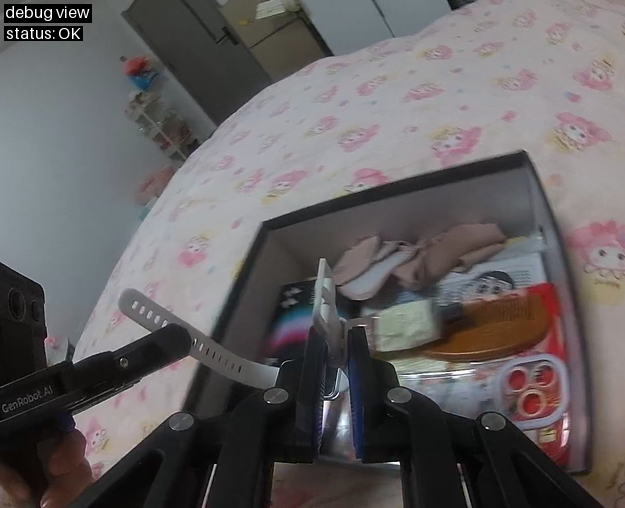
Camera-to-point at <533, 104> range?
About 0.339m.
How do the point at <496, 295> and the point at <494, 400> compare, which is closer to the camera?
The point at <494, 400>.
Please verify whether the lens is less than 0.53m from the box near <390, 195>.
Yes.
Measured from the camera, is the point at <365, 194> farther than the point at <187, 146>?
No.
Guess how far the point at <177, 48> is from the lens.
About 2.167m.
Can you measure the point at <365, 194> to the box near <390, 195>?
About 0.024m.
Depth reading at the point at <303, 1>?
About 1.361m.
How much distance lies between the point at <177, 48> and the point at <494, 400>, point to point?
About 3.129m.
